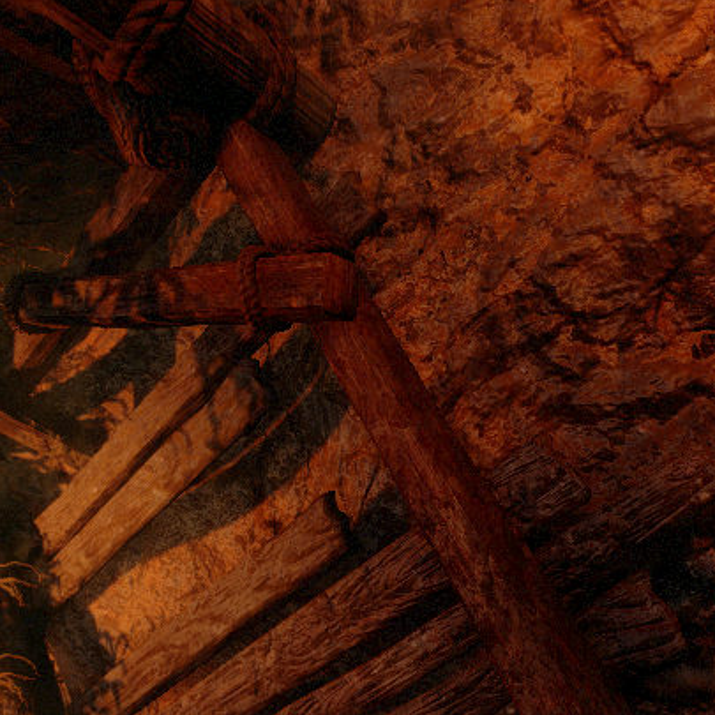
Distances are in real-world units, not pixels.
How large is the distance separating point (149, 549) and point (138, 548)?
3.0 inches

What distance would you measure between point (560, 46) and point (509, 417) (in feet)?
4.65

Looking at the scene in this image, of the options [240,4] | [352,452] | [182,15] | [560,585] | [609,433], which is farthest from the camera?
[240,4]

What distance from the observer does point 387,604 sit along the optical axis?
195 cm

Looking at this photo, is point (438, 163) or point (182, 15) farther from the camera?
point (438, 163)

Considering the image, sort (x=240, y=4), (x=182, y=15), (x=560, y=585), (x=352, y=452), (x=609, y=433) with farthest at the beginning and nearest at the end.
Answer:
(x=240, y=4)
(x=352, y=452)
(x=182, y=15)
(x=609, y=433)
(x=560, y=585)

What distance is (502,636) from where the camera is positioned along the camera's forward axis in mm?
1420

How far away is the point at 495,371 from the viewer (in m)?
2.07

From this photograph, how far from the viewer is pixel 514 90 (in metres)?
2.27

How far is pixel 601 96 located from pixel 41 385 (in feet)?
11.4

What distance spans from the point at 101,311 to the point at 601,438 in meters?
1.98

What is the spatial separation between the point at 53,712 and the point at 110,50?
2.97 metres

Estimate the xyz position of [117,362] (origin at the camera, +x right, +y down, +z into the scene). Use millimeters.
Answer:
(-1457, 57, 3710)

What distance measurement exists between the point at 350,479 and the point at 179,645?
1.08m

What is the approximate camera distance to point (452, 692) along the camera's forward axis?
1.76 m

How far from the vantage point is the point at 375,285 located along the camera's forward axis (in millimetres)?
2514

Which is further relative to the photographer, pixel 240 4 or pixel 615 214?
pixel 240 4

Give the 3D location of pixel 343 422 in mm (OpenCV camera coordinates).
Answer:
(-52, 305, 2551)

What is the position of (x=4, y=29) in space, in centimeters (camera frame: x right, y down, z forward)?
(-128, -119, 238)

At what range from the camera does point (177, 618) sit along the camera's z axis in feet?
8.43

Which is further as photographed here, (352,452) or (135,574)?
(135,574)

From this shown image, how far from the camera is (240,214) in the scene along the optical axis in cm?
323

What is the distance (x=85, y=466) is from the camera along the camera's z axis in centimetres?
313
